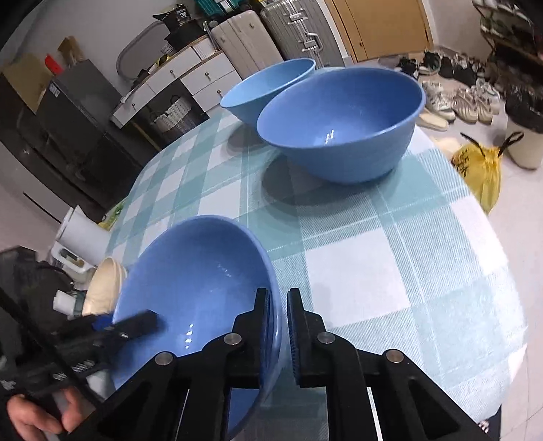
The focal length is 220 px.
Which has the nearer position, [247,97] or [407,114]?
[407,114]

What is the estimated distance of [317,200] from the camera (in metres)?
0.24

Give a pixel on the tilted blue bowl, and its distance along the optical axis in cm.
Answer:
(193, 280), 19.8 cm

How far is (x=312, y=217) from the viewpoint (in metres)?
0.23

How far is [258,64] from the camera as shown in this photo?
1.17 meters

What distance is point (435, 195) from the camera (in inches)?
6.86

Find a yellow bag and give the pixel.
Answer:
[481,174]

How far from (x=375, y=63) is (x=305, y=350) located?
2.07m

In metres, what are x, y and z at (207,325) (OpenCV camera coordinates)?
(-0.061, 0.097, 0.188)

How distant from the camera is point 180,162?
1.634ft

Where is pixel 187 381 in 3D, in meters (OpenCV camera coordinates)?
(-0.030, 0.055, 0.058)

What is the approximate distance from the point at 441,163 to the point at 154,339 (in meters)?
0.35

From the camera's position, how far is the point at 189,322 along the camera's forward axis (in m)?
0.19

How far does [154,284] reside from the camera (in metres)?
0.19

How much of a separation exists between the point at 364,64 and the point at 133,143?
2.06 m

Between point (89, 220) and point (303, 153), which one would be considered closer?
point (303, 153)

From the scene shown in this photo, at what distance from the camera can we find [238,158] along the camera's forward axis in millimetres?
368

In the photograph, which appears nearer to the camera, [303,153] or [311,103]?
[303,153]

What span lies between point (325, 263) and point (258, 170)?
0.18m
